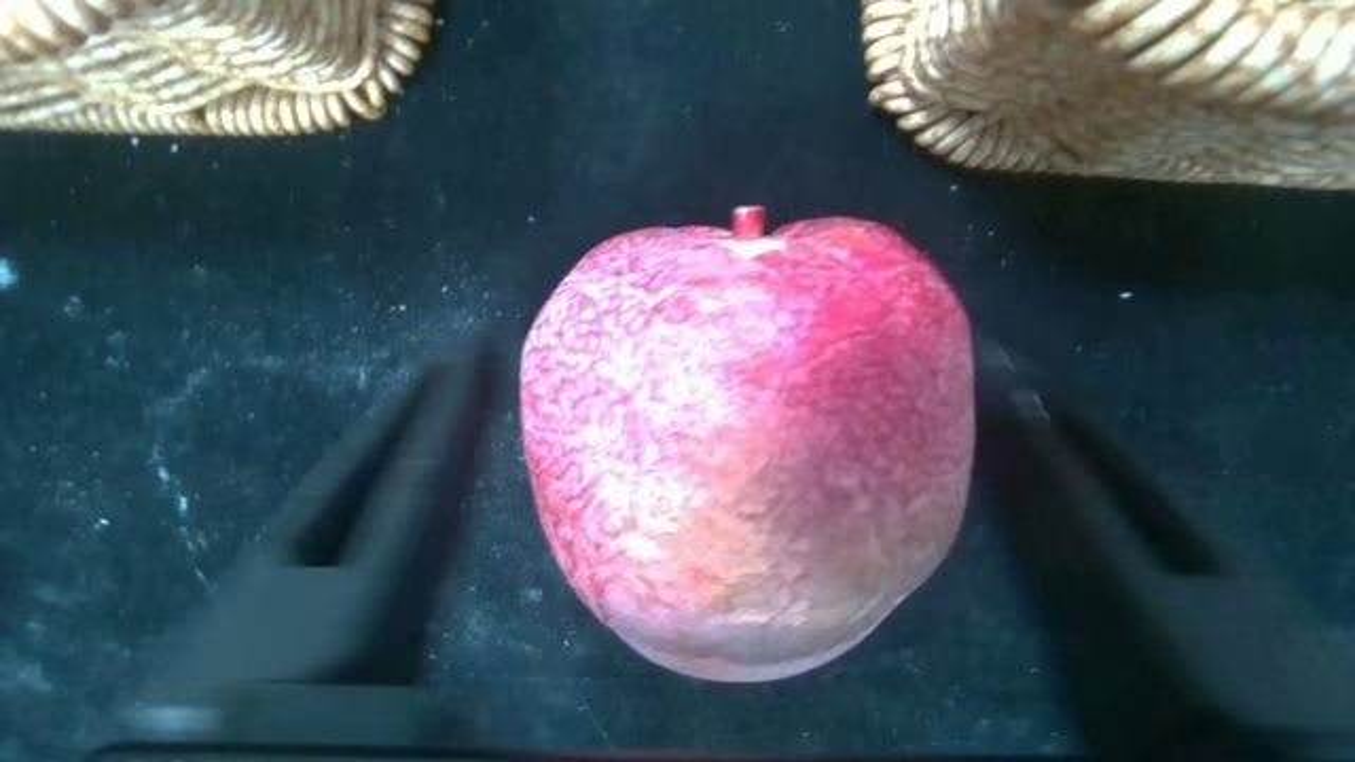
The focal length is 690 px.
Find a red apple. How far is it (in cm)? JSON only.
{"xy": [750, 358], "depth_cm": 8.0}
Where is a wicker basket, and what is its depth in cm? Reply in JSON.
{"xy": [1188, 92], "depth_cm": 6.4}
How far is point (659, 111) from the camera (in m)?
0.126
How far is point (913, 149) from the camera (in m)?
0.126
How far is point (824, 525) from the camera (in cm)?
8.3
